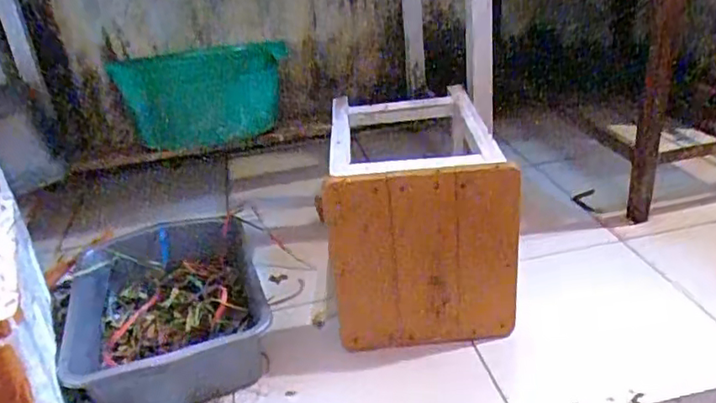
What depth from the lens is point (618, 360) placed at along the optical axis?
3.850ft

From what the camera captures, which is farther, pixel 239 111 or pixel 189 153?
pixel 189 153

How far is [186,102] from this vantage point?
1616 millimetres

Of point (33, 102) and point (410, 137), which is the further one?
point (33, 102)

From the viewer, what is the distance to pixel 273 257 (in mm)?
1226

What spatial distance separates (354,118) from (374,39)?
201mm

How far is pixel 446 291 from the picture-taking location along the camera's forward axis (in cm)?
96.1

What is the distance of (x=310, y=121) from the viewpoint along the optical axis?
1493 mm

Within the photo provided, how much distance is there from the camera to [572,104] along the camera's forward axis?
1.372 meters

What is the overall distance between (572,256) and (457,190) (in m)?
0.410

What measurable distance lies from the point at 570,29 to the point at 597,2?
0.072m

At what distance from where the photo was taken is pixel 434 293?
96.3 centimetres

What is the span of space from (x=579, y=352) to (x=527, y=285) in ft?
0.562

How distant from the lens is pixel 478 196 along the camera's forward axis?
2.874ft

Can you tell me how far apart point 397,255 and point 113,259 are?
54.9 centimetres

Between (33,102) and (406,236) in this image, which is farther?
(33,102)

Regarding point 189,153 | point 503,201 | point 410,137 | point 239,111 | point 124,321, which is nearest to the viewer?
point 503,201

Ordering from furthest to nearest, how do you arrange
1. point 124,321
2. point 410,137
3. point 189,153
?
point 189,153 → point 410,137 → point 124,321

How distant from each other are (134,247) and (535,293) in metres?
0.775

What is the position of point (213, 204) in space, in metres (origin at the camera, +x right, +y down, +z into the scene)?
(-0.403, 0.008, 1.704)

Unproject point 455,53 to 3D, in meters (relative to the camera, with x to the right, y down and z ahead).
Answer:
(0.191, -0.292, 1.199)

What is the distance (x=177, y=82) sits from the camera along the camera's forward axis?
1.614 metres

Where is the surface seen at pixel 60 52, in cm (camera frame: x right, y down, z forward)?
(-79.8, -40.1, 163.6)
